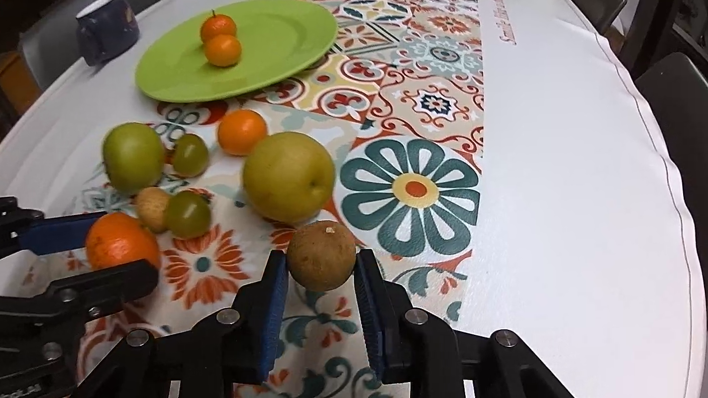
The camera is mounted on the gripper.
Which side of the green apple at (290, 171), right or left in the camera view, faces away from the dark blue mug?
Right
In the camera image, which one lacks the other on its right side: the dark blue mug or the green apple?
The green apple
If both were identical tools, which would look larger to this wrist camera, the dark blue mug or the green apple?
The green apple
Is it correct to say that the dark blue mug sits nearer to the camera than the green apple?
No
